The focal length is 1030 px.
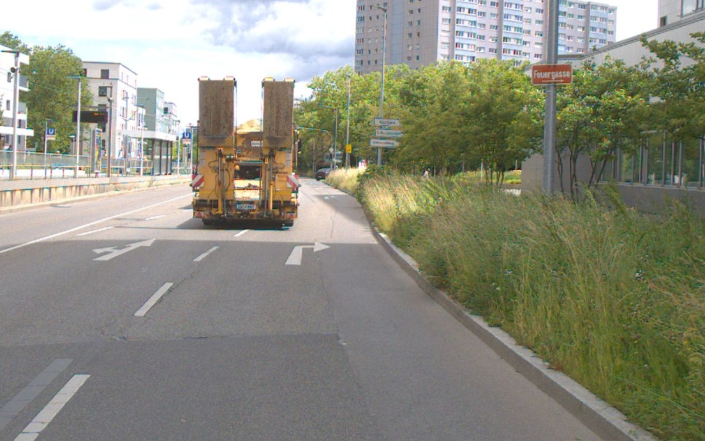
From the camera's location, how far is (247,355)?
845 cm

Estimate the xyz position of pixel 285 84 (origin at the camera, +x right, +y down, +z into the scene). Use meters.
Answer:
(-1.57, -3.03, 24.03)

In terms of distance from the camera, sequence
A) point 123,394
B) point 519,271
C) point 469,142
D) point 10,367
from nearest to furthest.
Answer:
point 123,394 < point 10,367 < point 519,271 < point 469,142

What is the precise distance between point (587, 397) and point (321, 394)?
180 centimetres

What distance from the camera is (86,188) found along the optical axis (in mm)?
43243

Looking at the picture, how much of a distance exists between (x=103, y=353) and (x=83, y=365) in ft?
2.09

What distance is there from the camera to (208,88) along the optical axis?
78.2 ft

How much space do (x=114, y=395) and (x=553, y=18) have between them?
8.10 meters

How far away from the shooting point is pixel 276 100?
24.0 m

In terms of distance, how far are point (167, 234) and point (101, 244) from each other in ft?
11.1

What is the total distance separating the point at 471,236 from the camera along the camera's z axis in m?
12.7

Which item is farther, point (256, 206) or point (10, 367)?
point (256, 206)

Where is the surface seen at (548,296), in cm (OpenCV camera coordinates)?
(163, 60, 874)

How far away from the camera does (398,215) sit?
72.2 feet

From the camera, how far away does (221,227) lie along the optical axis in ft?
84.0

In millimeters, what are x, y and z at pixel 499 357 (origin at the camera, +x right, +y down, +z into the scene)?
(1197, 1062, 8575)

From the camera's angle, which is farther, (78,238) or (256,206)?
(256,206)

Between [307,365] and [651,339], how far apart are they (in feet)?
8.51

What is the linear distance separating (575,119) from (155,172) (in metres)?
46.8

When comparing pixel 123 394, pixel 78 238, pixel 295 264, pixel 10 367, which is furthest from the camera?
pixel 78 238

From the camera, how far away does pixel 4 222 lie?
25.6m

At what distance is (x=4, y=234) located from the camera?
21.7 m
